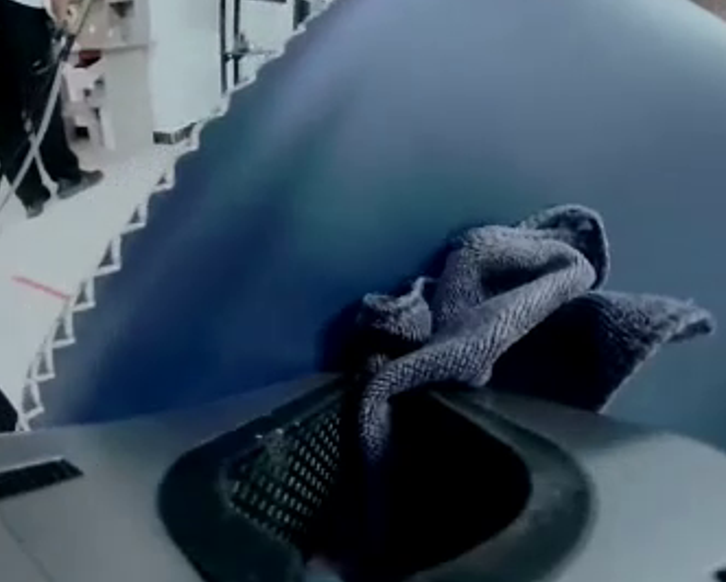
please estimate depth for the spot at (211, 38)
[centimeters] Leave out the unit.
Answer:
199.4
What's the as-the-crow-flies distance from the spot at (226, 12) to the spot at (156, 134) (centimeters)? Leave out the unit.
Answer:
106.3
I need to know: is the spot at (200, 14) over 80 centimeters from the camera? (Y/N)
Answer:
Y
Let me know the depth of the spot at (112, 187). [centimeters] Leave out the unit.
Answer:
156.2
